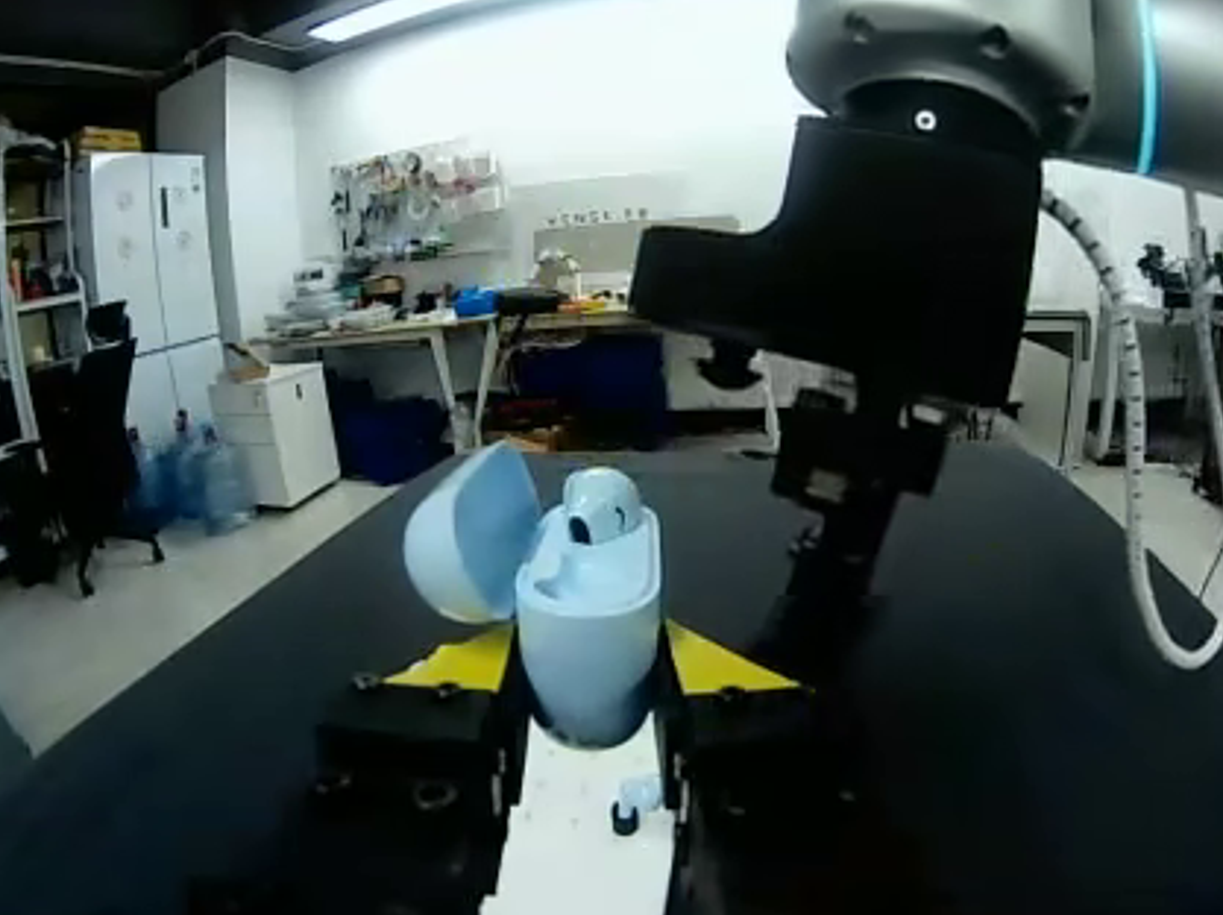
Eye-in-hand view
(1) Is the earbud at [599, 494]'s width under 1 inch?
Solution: yep
